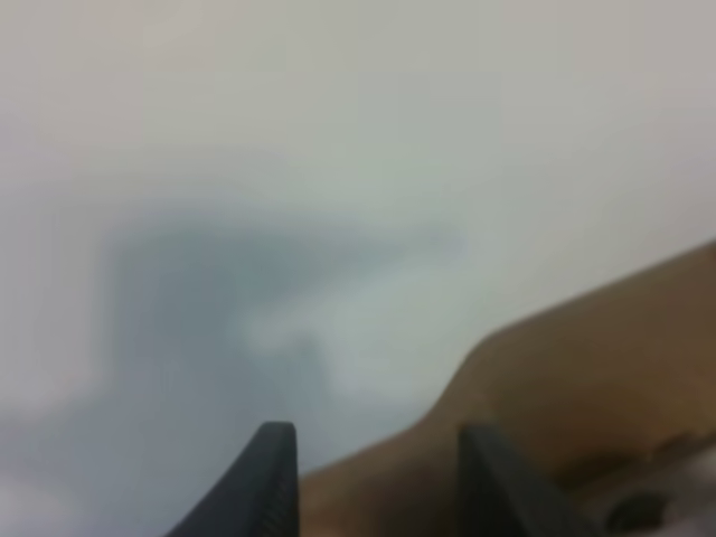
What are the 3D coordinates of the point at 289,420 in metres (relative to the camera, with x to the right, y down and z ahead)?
(-0.029, 0.066, 0.292)

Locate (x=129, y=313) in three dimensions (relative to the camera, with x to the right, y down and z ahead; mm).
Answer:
(-99, 21, 299)

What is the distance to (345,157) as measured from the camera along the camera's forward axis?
1.045ft

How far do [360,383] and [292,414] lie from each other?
32 mm

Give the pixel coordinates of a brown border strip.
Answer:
(581, 369)

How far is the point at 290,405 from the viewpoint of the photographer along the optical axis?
29.3cm

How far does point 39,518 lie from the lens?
0.916ft

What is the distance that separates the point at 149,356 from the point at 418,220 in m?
0.134

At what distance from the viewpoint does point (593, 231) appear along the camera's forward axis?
316mm

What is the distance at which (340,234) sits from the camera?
1.017 feet

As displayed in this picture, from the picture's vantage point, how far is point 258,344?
298 millimetres

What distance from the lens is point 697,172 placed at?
32.4 centimetres

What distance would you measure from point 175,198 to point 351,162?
8.3 centimetres

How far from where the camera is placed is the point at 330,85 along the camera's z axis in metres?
0.326

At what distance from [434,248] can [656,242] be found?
10.2 cm
